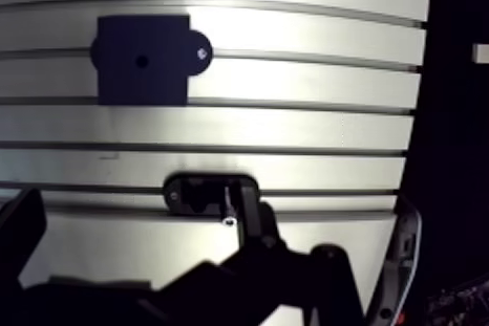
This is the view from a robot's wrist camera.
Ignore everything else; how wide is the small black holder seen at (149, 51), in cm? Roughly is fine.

7

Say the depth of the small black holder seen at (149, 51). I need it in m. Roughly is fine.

0.31

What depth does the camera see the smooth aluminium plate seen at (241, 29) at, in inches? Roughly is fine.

15

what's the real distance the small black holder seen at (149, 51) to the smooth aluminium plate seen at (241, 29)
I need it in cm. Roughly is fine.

11

